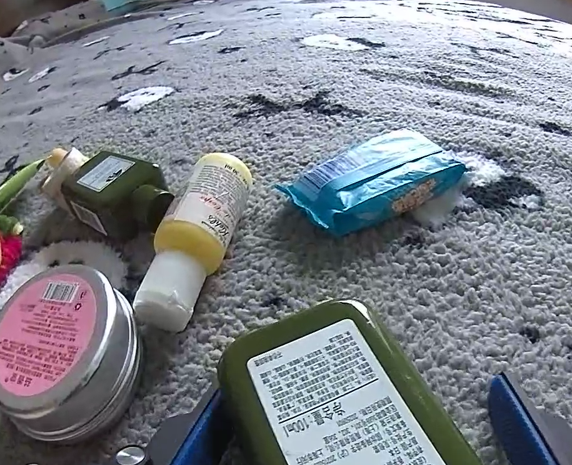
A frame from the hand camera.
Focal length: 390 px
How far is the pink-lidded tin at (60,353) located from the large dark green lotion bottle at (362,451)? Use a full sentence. The distance of the pink-lidded tin at (60,353) from the large dark green lotion bottle at (362,451) is about 3.9in.
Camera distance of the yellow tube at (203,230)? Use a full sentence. The yellow tube at (203,230) appears at a camera distance of 5.9in.
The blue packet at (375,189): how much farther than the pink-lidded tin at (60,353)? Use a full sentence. The extra depth of the blue packet at (375,189) over the pink-lidded tin at (60,353) is 2.4in.
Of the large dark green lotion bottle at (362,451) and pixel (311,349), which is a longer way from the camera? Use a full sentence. When the large dark green lotion bottle at (362,451) and pixel (311,349) are compared by camera distance, the farther is pixel (311,349).
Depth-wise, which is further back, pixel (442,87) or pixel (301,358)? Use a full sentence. Of pixel (442,87) and pixel (301,358), the camera is farther from pixel (442,87).
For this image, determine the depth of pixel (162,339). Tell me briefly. Along the camera's viewing axis, pixel (162,339) is 5.5in out.
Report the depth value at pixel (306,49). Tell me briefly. From the lens, pixel (306,49) is about 15.7in away.
